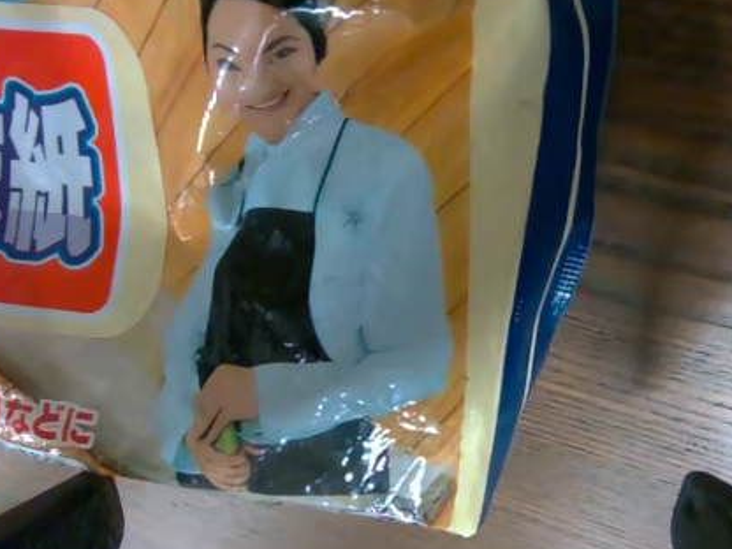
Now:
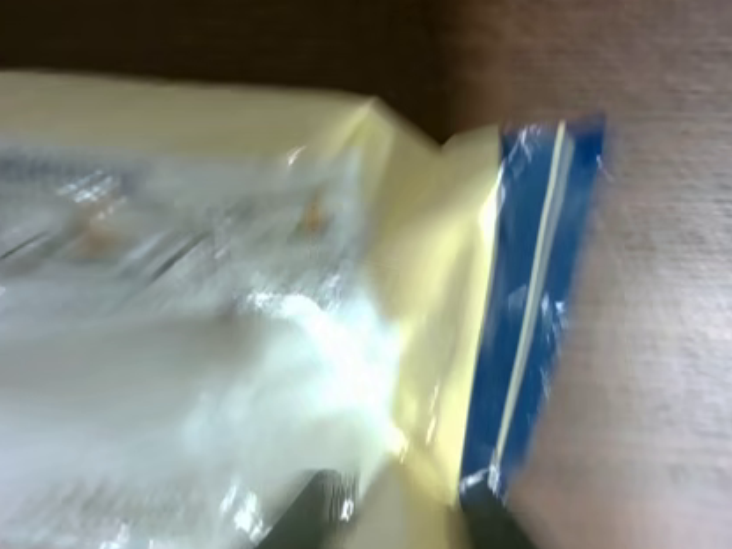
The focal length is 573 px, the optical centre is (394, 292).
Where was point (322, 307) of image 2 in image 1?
out of view
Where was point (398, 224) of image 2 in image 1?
out of view
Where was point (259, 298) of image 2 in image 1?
out of view
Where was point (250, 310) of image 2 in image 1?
out of view
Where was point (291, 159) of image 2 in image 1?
out of view
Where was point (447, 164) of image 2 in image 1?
out of view
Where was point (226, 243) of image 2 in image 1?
out of view
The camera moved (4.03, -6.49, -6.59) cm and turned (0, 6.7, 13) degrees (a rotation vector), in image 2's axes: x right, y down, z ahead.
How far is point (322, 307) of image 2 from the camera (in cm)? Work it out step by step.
Same point in image 1: out of view, so can't triangulate
Estimated depth ≈ 10.5 cm
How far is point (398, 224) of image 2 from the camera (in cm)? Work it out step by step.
Same point in image 1: out of view, so can't triangulate
Estimated depth ≈ 9.8 cm
